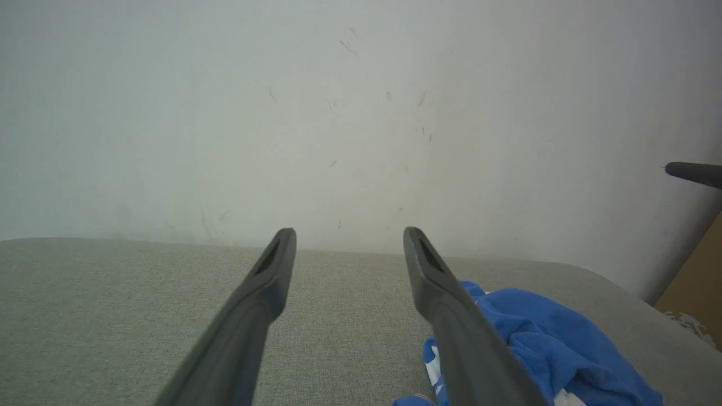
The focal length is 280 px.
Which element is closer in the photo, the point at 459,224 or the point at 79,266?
the point at 79,266

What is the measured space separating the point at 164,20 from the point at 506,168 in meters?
0.672

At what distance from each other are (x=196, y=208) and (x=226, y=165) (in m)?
0.106

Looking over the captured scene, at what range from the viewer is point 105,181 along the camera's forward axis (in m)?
0.477

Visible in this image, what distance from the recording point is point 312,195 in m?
0.549

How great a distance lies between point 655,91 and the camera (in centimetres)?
57.0

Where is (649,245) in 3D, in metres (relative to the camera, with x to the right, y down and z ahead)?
(0.806, 0.139, 0.739)

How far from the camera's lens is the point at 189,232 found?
53.5cm

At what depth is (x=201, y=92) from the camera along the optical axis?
1.494 feet

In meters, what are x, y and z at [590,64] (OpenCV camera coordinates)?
(0.460, -0.263, 0.535)

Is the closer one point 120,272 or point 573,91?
point 120,272

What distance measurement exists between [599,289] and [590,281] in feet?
0.088

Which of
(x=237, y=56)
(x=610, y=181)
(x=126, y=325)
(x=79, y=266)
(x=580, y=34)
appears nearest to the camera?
(x=126, y=325)

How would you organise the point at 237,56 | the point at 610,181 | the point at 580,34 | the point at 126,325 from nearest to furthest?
the point at 126,325
the point at 237,56
the point at 580,34
the point at 610,181

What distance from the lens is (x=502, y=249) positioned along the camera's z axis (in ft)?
2.195

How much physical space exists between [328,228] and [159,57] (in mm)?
410

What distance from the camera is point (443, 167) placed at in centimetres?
57.1

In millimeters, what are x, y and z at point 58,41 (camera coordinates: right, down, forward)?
(-460, -237, 393)

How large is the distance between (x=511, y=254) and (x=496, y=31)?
495 millimetres

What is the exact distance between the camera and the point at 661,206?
69.0 centimetres

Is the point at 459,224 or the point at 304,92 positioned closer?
the point at 304,92

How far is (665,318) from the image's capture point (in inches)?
16.68

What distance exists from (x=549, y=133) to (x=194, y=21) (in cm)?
68.7
